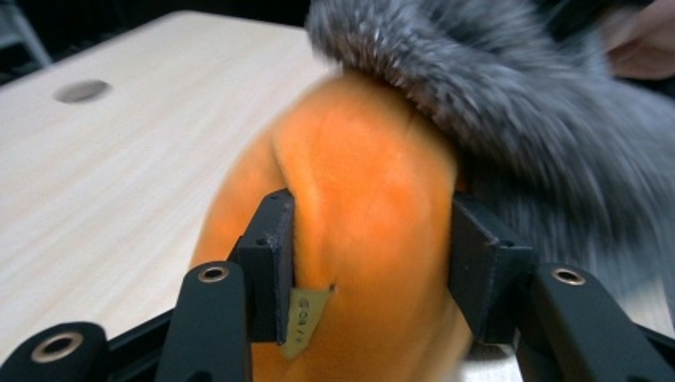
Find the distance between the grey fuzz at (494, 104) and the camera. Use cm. That's 8.9 cm.
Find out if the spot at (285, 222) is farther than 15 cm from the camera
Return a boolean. False
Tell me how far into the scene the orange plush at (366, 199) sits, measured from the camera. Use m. The camera is 0.087 m from the orange plush at (366, 199).
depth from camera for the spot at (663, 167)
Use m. Depth: 0.096 m.
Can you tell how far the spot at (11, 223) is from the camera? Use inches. I'd estimate 9.4 in.
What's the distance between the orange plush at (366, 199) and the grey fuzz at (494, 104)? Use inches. Roughly 1.6 in.
